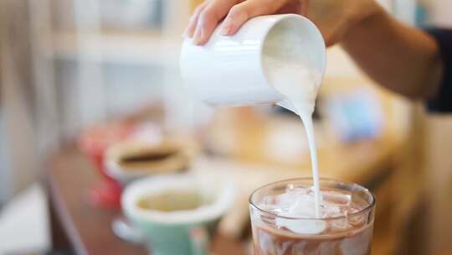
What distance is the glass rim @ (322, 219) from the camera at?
I'd estimate 21 in.

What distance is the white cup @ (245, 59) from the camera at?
I'd estimate 22 in.

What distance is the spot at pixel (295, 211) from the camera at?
I'd estimate 22 in.

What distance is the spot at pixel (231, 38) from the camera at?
I'd estimate 23 in.

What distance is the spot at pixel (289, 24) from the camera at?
I'd estimate 23 in.

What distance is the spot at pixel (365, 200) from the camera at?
I'd estimate 22 in.

